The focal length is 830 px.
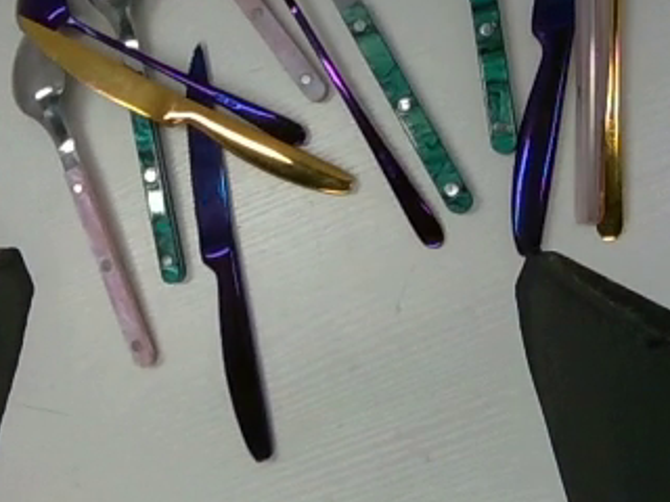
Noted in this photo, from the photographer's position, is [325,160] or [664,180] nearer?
[664,180]

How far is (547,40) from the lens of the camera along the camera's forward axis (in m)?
0.372

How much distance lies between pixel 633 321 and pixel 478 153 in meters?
0.283

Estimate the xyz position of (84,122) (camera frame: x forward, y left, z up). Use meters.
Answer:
(0.452, 0.141, 0.072)

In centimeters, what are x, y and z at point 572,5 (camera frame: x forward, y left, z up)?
(36.7, -10.6, 11.0)

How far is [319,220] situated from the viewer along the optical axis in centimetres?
40.9

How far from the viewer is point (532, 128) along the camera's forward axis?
0.373 m

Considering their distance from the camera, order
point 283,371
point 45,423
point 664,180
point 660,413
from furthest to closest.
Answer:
point 45,423 → point 283,371 → point 664,180 → point 660,413

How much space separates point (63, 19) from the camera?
441 millimetres

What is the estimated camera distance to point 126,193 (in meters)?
0.444

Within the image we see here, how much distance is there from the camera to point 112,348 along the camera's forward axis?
1.465ft

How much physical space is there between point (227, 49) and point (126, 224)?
4.32 inches

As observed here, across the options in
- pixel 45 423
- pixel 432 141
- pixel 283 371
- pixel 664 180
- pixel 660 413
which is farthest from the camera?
pixel 45 423

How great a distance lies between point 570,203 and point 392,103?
9.2 centimetres

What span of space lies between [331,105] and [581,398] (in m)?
0.300

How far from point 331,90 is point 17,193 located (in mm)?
198

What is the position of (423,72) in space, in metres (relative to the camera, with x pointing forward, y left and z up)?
(0.391, -0.042, 0.086)

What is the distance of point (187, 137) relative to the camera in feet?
1.415

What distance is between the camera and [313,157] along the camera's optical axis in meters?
0.405

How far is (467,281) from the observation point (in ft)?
1.268

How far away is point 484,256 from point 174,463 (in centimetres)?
19.1

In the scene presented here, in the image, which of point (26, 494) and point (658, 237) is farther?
point (26, 494)
